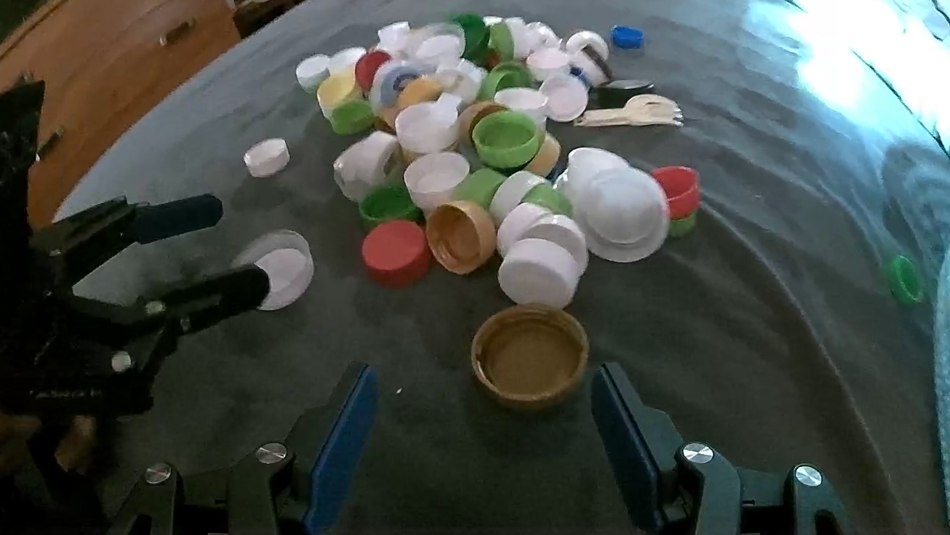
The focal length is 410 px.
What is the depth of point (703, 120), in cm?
22.5
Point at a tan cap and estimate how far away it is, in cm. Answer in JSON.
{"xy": [529, 356], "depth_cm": 13.8}
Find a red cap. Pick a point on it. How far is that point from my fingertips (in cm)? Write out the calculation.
Where the fingertips would meet: at (483, 374), depth ≈ 12.9 cm
Red cap: at (396, 255), depth ≈ 16.2 cm
Forward = object depth - fingertip depth = 16.2 - 12.9 = 3.3 cm
Right of the fingertips ≈ -3.4 cm
Down from the fingertips ≈ -3.9 cm
Straight-line distance = √(forward² + right² + down²) = √(3.3² + (-3.4)² + (-3.9)²) = 6.1 cm
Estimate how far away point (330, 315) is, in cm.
16.5
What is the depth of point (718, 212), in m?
0.177
